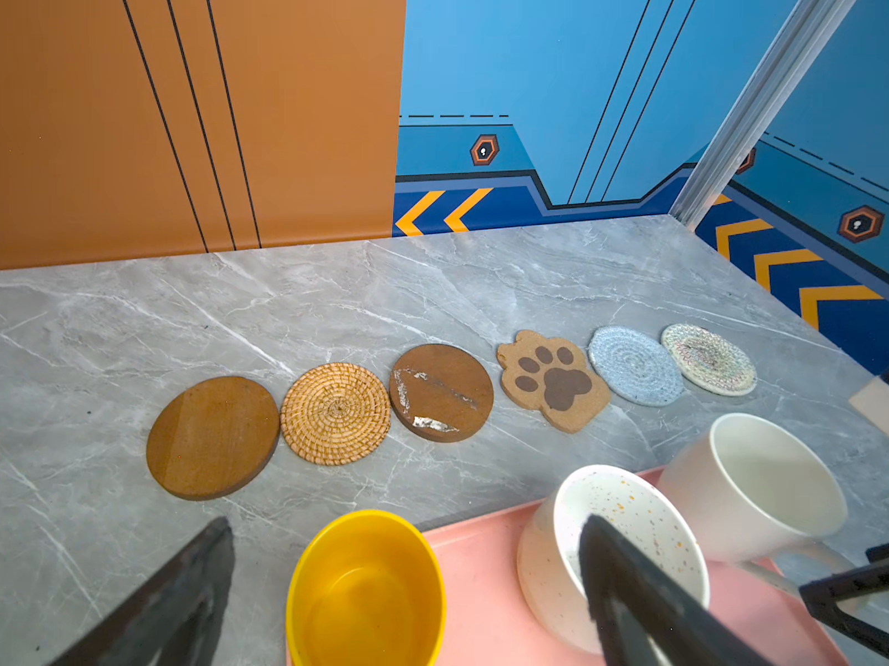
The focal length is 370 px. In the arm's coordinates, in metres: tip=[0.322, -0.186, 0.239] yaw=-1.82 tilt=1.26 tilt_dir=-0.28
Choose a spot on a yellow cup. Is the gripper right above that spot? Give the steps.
Yellow cup: at (368, 604)
Where the gripper would land: (365, 662)
Gap right in the image ≈ -0.001 m
Gap up in the image ≈ 0.028 m
Image right, in the arm's axes = (cos(yaw), sin(yaw)) = (cos(-1.82), sin(-1.82)) = (-0.247, -0.969)
Image up, in the arm's axes = (-sin(yaw), cos(yaw)) = (0.969, -0.247)
Move = gap right × image right + gap up × image up = -0.001 × (-0.247, -0.969) + 0.028 × (0.969, -0.247) = (0.027, -0.006) m
Goal = tip + move = (0.322, -0.186) + (0.027, -0.006) = (0.349, -0.192) m
Length of the move = √(0.027² + (-0.006)²) = 0.028 m
Lined up (within 0.02 m)? 0.028 ≥ 0.02, so no
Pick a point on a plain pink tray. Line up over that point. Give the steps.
Plain pink tray: at (494, 632)
Where the gripper would land: (365, 662)
Gap right in the image ≈ 0.090 m
Gap up in the image ≈ 0.015 m
Image right, in the arm's axes = (cos(yaw), sin(yaw)) = (cos(-1.82), sin(-1.82)) = (-0.247, -0.969)
Image up, in the arm's axes = (-sin(yaw), cos(yaw)) = (0.969, -0.247)
Move = gap right × image right + gap up × image up = 0.090 × (-0.247, -0.969) + 0.015 × (0.969, -0.247) = (-0.008, -0.091) m
Goal = tip + move = (0.322, -0.186) + (-0.008, -0.091) = (0.314, -0.277) m
Length of the move = √((-0.008)² + (-0.091)²) = 0.091 m
Lined up before moving (within 0.02 m)? 0.091 ≥ 0.02, so no
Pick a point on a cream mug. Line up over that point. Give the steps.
Cream mug: at (734, 498)
Where the gripper would land: (365, 662)
Gap right in the image ≈ 0.232 m
Gap up in the image ≈ 0.067 m
Image right, in the arm's axes = (cos(yaw), sin(yaw)) = (cos(-1.82), sin(-1.82)) = (-0.247, -0.969)
Image up, in the arm's axes = (-sin(yaw), cos(yaw)) = (0.969, -0.247)
Move = gap right × image right + gap up × image up = 0.232 × (-0.247, -0.969) + 0.067 × (0.969, -0.247) = (0.008, -0.241) m
Goal = tip + move = (0.322, -0.186) + (0.008, -0.241) = (0.330, -0.427) m
Length of the move = √(0.008² + (-0.241)²) = 0.241 m
Lined up before moving (within 0.02 m)? 0.241 ≥ 0.02, so no
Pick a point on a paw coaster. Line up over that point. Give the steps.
Paw coaster: at (549, 382)
Where the gripper would land: (365, 662)
Gap right in the image ≈ 0.186 m
Gap up in the image ≈ 0.220 m
Image right, in the arm's axes = (cos(yaw), sin(yaw)) = (cos(-1.82), sin(-1.82)) = (-0.247, -0.969)
Image up, in the arm's axes = (-sin(yaw), cos(yaw)) = (0.969, -0.247)
Move = gap right × image right + gap up × image up = 0.186 × (-0.247, -0.969) + 0.220 × (0.969, -0.247) = (0.167, -0.235) m
Goal = tip + move = (0.322, -0.186) + (0.167, -0.235) = (0.489, -0.421) m
Length of the move = √(0.167² + (-0.235)²) = 0.288 m
Lined up before moving (within 0.02 m)? 0.288 ≥ 0.02, so no
